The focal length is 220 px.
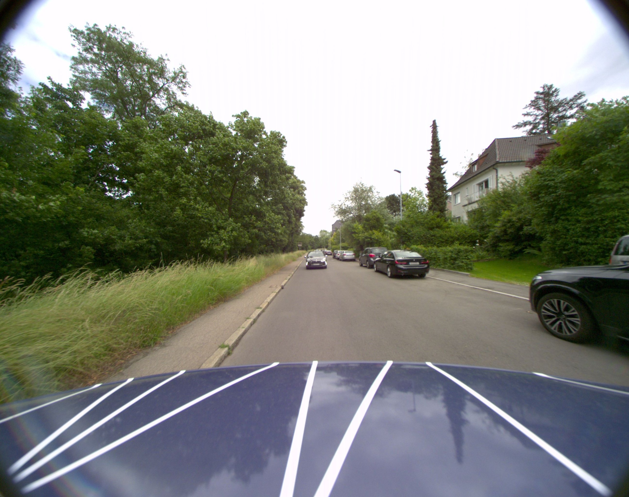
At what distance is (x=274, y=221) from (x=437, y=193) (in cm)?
2208

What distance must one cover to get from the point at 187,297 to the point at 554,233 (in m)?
13.7

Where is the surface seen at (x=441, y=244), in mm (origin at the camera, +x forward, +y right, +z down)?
(17139, 9718, -530)

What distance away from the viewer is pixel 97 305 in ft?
12.0

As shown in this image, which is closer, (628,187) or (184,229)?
(628,187)

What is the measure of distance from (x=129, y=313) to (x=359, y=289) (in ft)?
24.1

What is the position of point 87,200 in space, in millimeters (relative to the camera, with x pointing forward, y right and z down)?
(10000, -10314, -2293)

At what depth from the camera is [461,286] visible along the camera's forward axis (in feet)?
28.7

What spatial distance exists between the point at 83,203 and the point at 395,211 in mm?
64089

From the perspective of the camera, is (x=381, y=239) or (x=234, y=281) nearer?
(x=234, y=281)

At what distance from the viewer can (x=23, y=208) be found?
6.68m

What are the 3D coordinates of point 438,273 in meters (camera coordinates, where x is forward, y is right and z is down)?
(12.39, 6.87, 1.28)

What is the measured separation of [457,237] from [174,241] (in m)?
23.8

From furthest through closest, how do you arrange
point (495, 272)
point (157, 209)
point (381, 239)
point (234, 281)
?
1. point (381, 239)
2. point (157, 209)
3. point (495, 272)
4. point (234, 281)

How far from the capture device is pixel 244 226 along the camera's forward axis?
586 inches

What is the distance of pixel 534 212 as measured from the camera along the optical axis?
10.2 meters

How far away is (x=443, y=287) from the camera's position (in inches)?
352

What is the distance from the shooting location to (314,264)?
17.5 meters

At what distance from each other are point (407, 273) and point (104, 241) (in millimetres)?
14002

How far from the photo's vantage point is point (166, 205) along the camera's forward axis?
18.2 metres

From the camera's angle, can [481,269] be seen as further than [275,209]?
No

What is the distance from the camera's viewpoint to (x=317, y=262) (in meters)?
17.5

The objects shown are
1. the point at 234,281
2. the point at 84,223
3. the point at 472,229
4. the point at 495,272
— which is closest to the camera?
the point at 234,281
